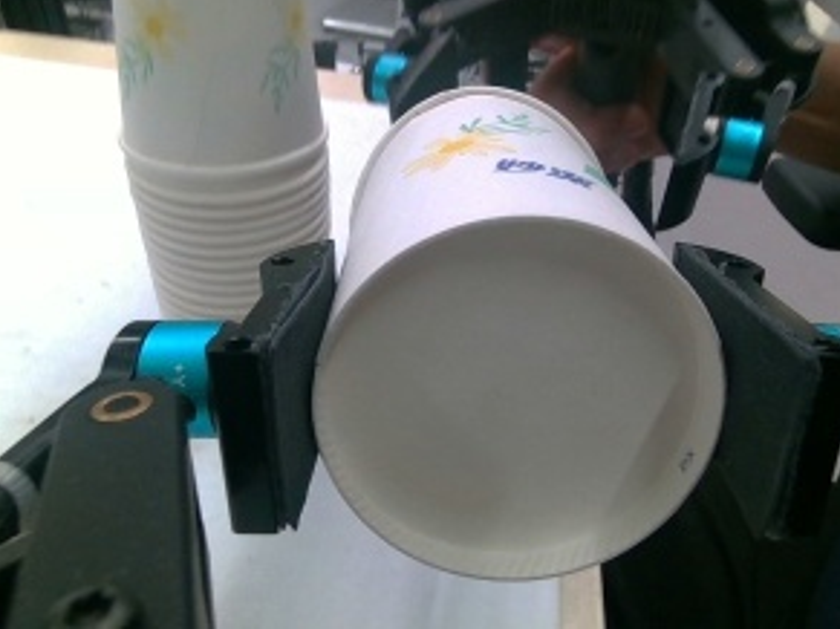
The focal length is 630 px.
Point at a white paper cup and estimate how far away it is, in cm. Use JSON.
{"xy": [220, 102], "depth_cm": 19.3}
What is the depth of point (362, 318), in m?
0.08
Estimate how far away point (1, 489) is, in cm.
6.3
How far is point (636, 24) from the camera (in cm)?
20.3
